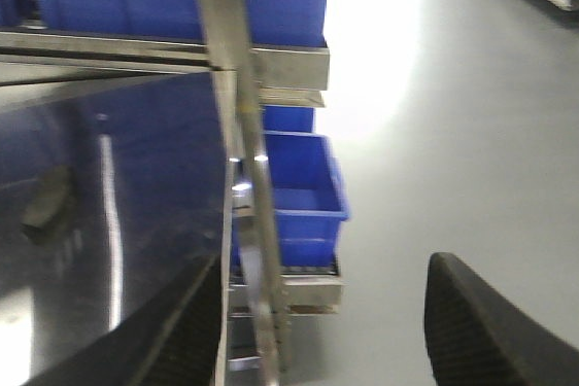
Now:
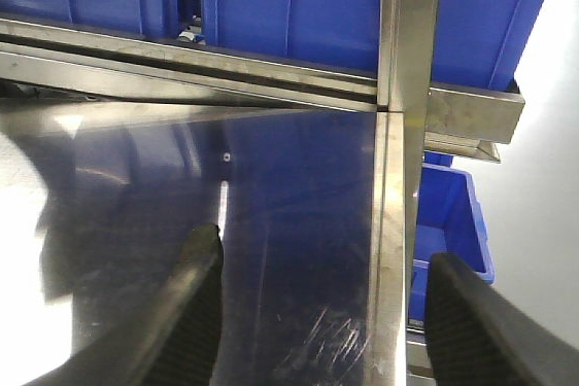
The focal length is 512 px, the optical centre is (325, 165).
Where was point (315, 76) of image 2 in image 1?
[153, 49]
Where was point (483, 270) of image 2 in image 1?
[338, 209]
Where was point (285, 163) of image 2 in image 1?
[138, 116]
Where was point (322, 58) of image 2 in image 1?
[159, 33]
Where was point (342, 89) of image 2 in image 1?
[178, 57]
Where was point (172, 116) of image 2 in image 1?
[22, 95]
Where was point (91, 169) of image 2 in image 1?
out of view
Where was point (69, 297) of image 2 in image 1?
out of view
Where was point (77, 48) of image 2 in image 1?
out of view
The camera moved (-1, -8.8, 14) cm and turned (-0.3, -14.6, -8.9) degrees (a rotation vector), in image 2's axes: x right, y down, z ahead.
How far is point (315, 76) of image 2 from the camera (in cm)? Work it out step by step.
In image 1: (153, 49)
Lens distortion: small
Without the rotation = (153, 49) rotated by (0.3, 14.6, 8.9) degrees = (308, 37)
Parallax in y = 37 − 76 = -39 px
Pixels from centre = 37 − 165 = -128 px
Depth = (focal length × move down − pixels from centre × move ahead) / parallax = (512 × (-8.8) − (-128) × 14) / (-39) = (-4505.6 − (-1792)) / (-39) = -2713.6 / (-39) = 69.6 cm
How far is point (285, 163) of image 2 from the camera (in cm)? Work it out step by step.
In image 1: (138, 116)
Lens distortion: small
Without the rotation = (138, 116) rotated by (0.3, 14.6, 8.9) degrees = (285, 99)
Parallax in y = 99 − 163 = -64 px
Pixels from centre = 99 − 165 = -66 px
Depth = (focal length × move down − pixels from centre × move ahead) / parallax = (512 × (-8.8) − (-66) × 14) / (-64) = (-4505.6 − (-924)) / (-64) = -3581.6 / (-64) = 56.0 cm
